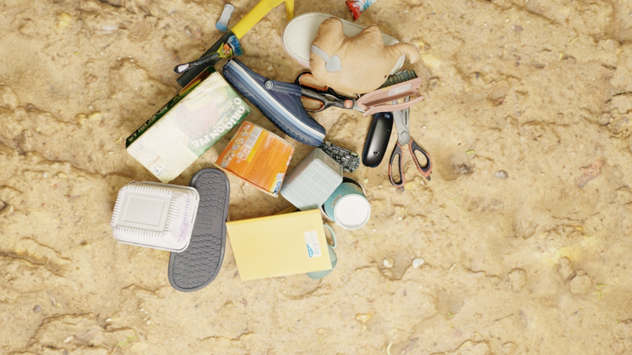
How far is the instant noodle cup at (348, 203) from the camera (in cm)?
99.5
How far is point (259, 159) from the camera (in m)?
0.884
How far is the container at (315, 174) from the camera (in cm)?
97.4
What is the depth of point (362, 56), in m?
0.867
